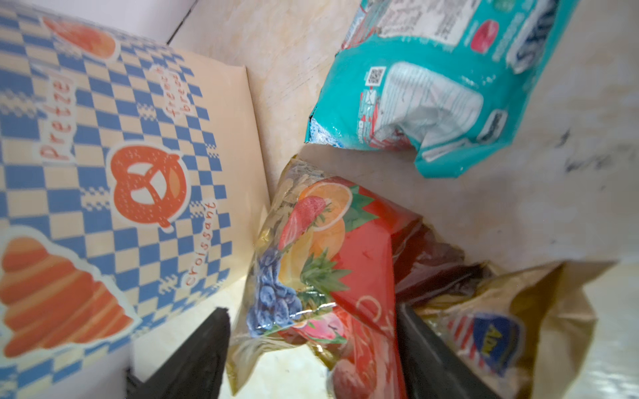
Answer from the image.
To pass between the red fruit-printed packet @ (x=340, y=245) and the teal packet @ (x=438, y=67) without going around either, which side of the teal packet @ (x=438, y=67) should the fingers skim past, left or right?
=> left
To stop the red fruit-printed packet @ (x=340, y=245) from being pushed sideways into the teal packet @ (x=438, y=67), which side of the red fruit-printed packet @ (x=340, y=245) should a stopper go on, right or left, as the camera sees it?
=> right
